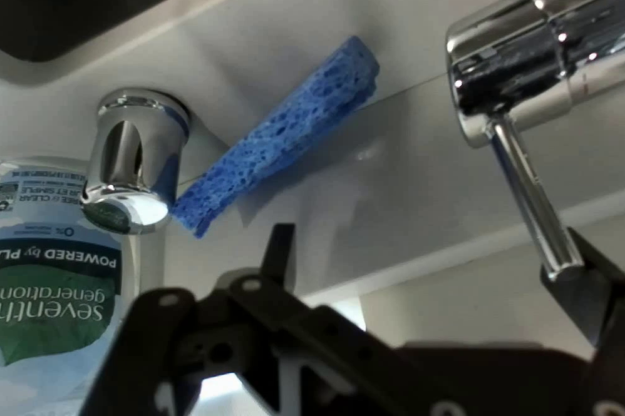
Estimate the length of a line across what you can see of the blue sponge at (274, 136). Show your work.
True size ≈ 2.0 cm
Edge pixels: (262, 122), (296, 159)
Size in the image = √((296 − 262)² + (159 − 122)²) = 50 px
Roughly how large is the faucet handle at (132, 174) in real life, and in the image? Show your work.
True size ≈ 7.2 cm
Edge pixels: (120, 233), (150, 91)
Size in the image = √((150 − 120)² + (233 − 91)²) = 145 px
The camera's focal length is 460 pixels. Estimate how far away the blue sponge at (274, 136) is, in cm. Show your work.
Distance from the camera = focal length × true size / size in the image = 460 × 2.0 / 50 = 18.4 cm
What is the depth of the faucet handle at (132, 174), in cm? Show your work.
Distance from the camera = focal length × true size / size in the image = 460 × 7.2 / 145 = 22.8 cm
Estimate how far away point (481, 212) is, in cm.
21.3
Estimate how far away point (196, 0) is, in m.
0.205
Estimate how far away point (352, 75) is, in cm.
17.6
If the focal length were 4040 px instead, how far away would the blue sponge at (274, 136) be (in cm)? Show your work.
Distance from the camera = focal length × true size / size in the image = 4040 × 2.0 / 50 = 161.6 cm
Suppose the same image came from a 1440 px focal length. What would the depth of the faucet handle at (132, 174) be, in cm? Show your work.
Distance from the camera = focal length × true size / size in the image = 1440 × 7.2 / 145 = 71.5 cm
